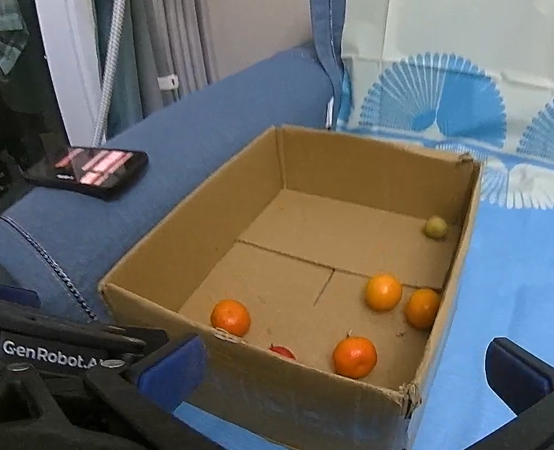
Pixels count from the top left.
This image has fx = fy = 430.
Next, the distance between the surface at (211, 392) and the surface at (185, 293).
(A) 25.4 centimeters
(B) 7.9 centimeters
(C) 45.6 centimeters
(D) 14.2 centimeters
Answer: D
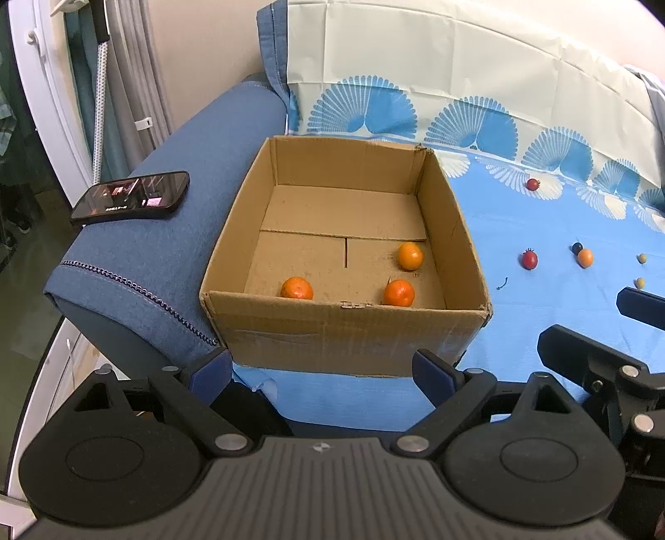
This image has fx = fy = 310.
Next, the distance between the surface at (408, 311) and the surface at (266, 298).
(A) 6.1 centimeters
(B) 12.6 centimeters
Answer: B
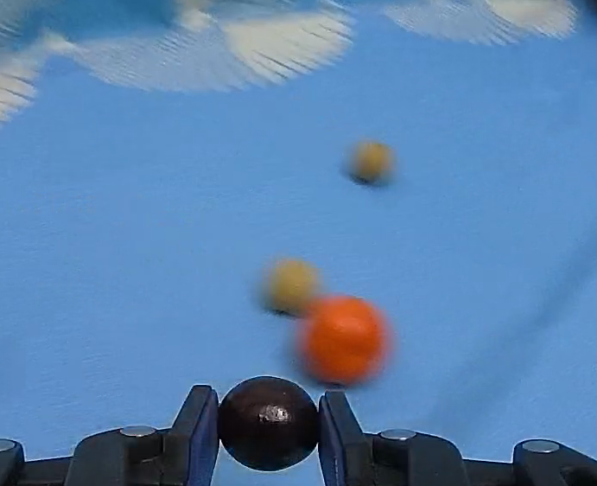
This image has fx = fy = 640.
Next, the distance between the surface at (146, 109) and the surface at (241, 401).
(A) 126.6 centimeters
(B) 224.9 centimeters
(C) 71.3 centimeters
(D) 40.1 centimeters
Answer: D
